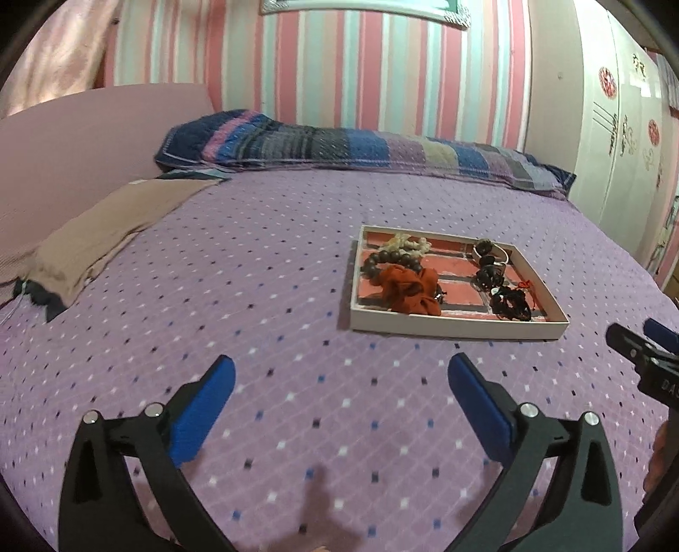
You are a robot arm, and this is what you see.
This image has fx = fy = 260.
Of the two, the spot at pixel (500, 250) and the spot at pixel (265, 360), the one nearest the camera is the spot at pixel (265, 360).
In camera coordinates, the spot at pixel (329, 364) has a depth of 27.2 cm.
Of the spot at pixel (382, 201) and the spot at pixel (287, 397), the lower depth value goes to the spot at pixel (287, 397).
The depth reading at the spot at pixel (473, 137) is 146.5 cm.
